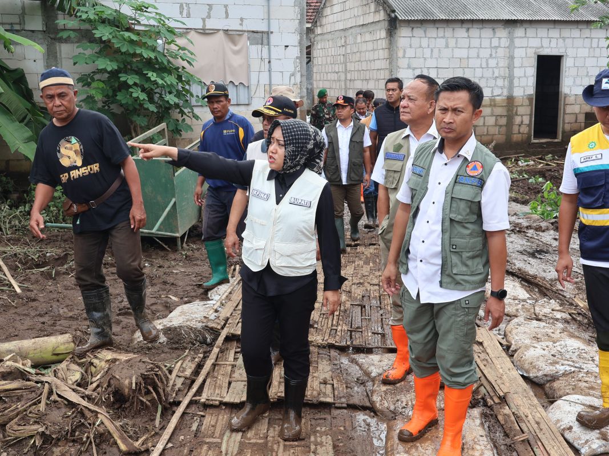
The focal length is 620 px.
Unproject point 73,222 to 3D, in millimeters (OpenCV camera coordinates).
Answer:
(-1784, -46, 4785)

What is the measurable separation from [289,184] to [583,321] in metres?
3.58

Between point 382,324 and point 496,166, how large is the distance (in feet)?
9.36

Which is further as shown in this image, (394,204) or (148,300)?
(148,300)

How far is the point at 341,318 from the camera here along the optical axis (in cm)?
585

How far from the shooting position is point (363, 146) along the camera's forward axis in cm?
816

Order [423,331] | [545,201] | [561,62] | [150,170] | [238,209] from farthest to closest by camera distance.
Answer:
[561,62]
[545,201]
[150,170]
[238,209]
[423,331]

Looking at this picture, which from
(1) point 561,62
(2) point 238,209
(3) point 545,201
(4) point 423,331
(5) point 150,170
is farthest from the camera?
(1) point 561,62

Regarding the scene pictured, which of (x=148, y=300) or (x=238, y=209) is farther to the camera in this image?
(x=148, y=300)

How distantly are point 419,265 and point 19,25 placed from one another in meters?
9.51

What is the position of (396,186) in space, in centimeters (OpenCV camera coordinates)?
(66, -30, 440)

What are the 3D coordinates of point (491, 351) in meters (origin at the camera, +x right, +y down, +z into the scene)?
(1.48, 0.99, 4.87)

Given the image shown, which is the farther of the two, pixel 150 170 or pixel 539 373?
pixel 150 170

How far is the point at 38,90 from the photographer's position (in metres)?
10.5

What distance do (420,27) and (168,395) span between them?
41.9ft

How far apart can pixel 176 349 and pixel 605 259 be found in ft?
10.9

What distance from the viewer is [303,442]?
3.81 m

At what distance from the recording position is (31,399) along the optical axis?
4059 mm

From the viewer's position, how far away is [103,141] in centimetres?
472

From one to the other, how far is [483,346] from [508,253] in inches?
133

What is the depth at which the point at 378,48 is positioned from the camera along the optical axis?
15.9 m

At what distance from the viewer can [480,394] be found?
427cm

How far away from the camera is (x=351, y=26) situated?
17761 mm
